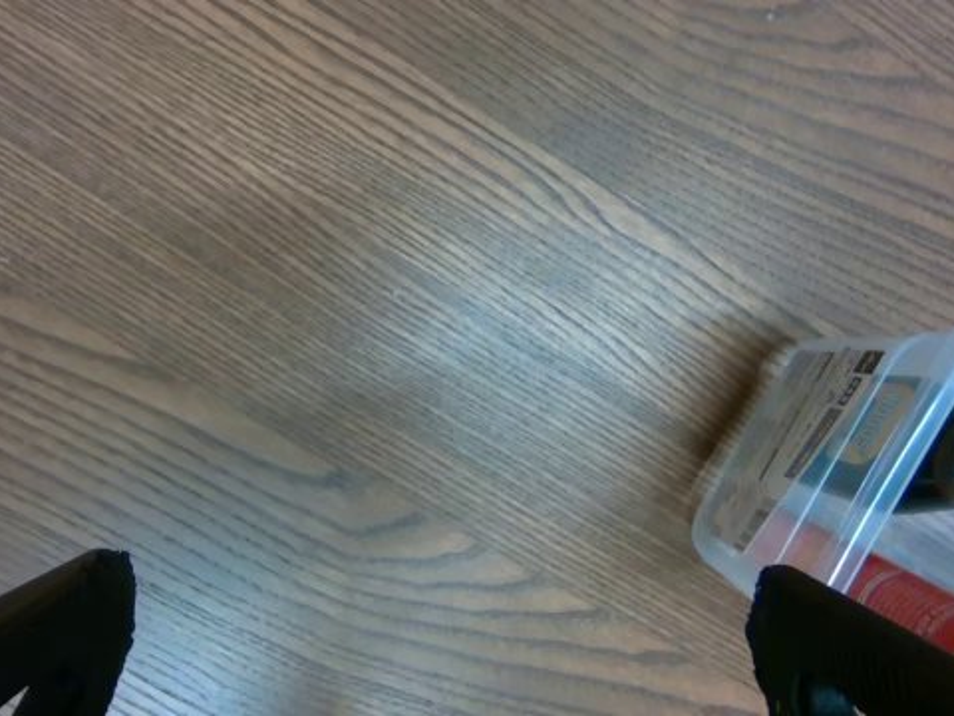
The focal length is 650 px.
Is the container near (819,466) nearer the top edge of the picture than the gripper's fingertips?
yes

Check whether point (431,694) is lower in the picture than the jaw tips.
yes

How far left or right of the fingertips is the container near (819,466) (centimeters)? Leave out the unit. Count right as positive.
13.2

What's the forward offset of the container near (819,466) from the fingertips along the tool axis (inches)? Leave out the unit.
4.4

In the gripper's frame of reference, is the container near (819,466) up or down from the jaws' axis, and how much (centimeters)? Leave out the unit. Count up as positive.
-5.8

